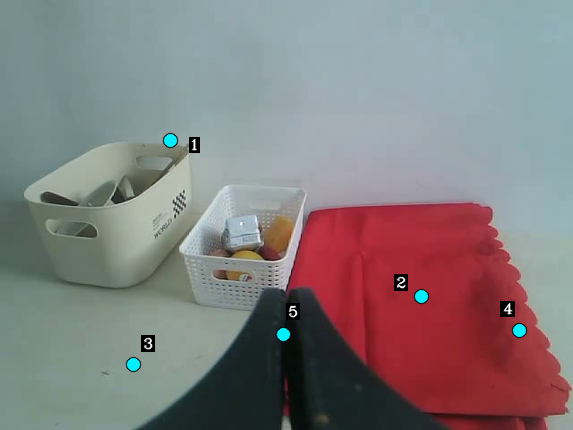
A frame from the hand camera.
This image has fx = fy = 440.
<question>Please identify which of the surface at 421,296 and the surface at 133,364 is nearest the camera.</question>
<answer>the surface at 133,364</answer>
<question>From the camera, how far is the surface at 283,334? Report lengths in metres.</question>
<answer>0.094 m</answer>
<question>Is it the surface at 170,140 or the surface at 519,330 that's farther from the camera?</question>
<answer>the surface at 170,140</answer>
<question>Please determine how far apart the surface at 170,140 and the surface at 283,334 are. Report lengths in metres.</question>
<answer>0.729 m</answer>
